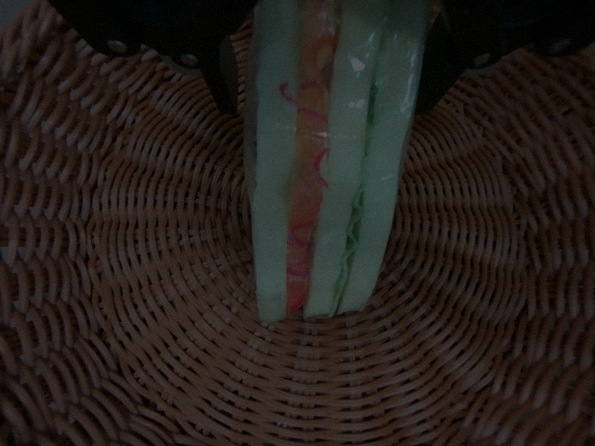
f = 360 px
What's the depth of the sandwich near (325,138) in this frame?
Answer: 11.1 cm
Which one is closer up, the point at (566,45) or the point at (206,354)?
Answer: the point at (566,45)
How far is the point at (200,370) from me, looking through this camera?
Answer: 15.5 cm
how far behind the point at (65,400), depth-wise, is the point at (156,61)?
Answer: 5.5 cm
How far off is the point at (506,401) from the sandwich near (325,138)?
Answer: 13.8 cm
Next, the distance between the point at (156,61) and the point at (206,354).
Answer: 14.7 cm
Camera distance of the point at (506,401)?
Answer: 15.3 cm
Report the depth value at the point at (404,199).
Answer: 18.2 cm
